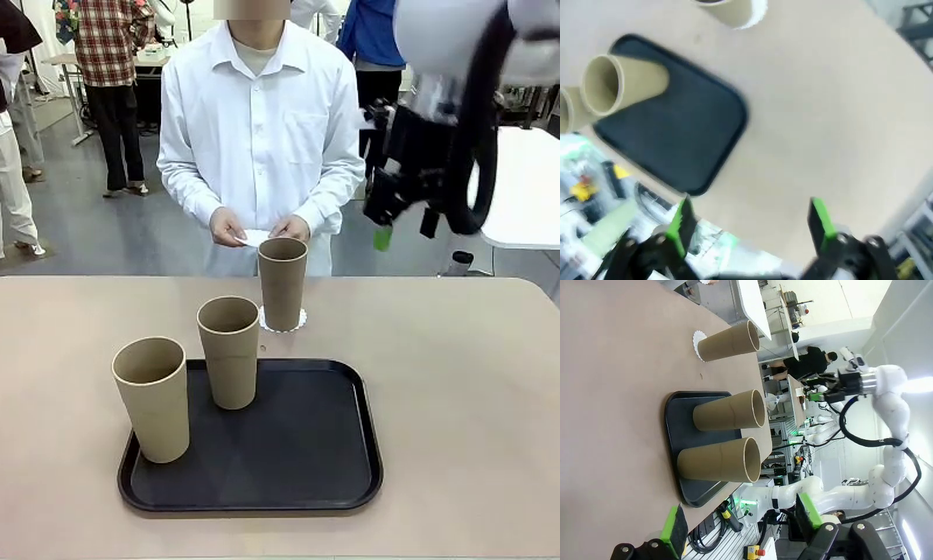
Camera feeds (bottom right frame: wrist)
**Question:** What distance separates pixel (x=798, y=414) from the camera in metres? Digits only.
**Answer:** 2.726

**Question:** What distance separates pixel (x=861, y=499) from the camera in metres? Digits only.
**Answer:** 0.736

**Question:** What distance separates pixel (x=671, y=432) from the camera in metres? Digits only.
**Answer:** 0.421

